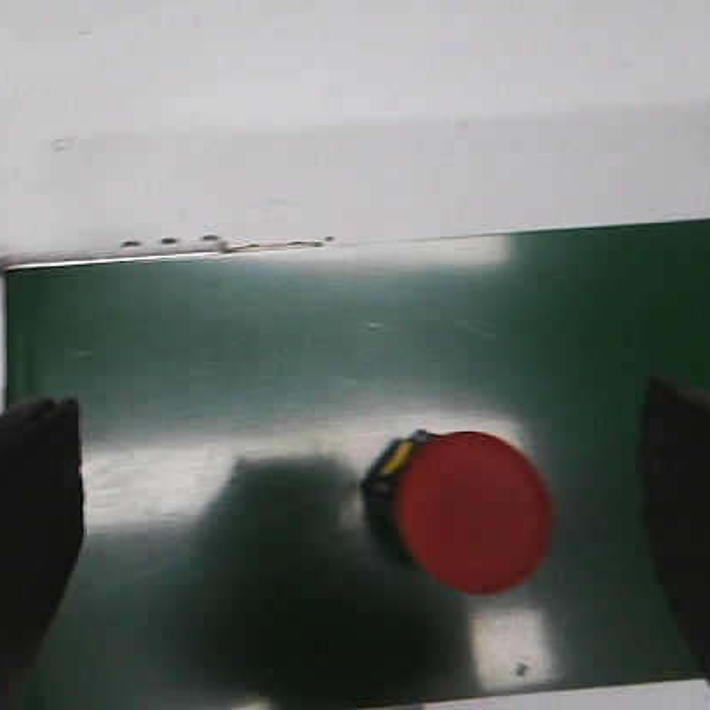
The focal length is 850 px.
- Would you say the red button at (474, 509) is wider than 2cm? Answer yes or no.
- yes
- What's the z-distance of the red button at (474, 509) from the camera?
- Its depth is about 0.203m.
